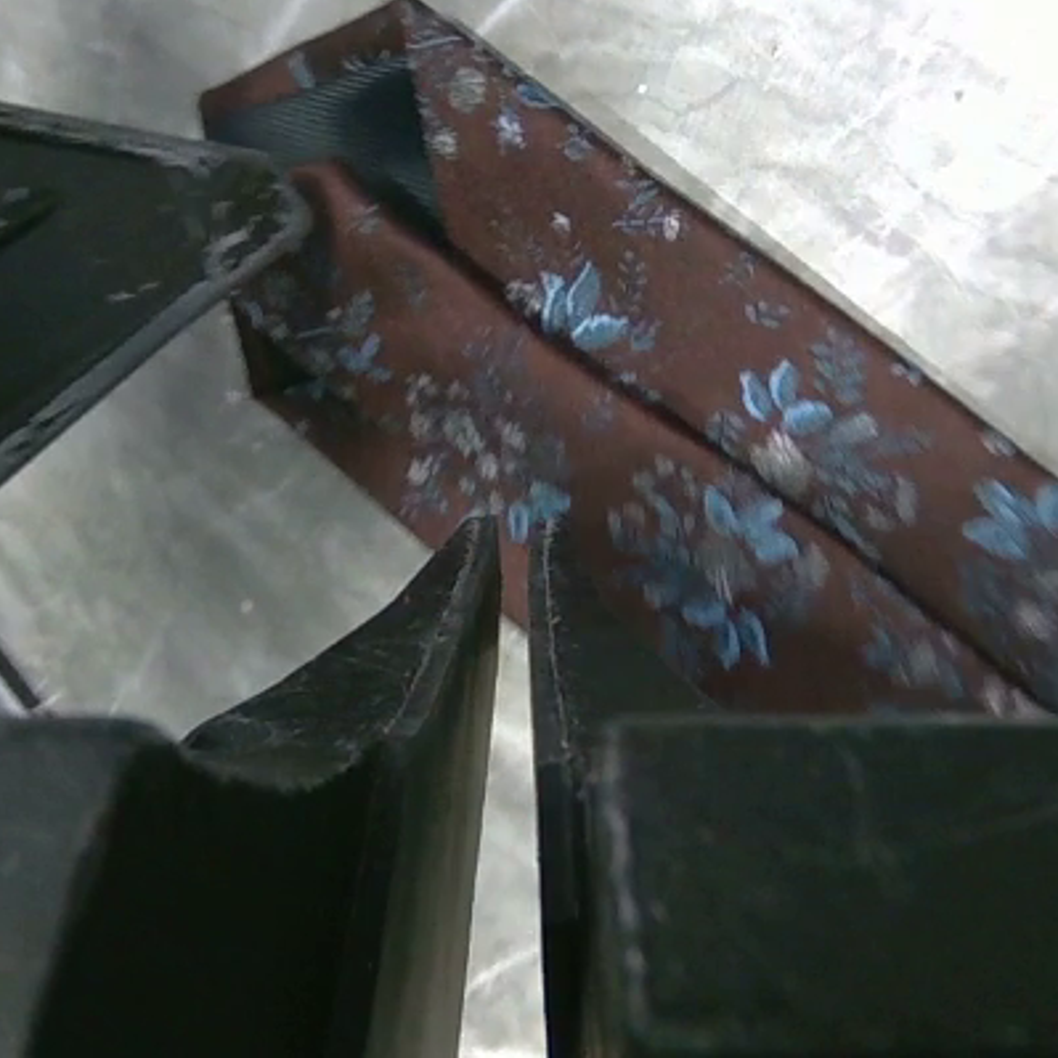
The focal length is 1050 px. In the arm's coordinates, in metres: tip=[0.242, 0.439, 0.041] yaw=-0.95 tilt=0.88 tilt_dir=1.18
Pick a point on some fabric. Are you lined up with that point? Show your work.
Fabric: pixel (513, 330)
Going straight down, the gripper lands at: (556, 526)
Gap right in the picture: about -0.007 m
Gap up in the picture: about 0.030 m
Picture right, in the arm's axes = (cos(yaw), sin(yaw)) = (cos(-0.95), sin(-0.95)) = (0.582, -0.813)
Picture up, in the arm's axes = (-sin(yaw), cos(yaw)) = (0.813, 0.582)
Move = gap right * picture right + gap up * picture up = -0.007 * (0.582, -0.813) + 0.030 * (0.813, 0.582) = (0.020, 0.023) m
New position = tip + move = (0.242, 0.439) + (0.020, 0.023) = (0.262, 0.462) m
Distance to move = sqrt(0.020^2 + 0.023^2) = 0.030 m
Lined up (within 0.02 m)? 0.030 >= 0.02, so no
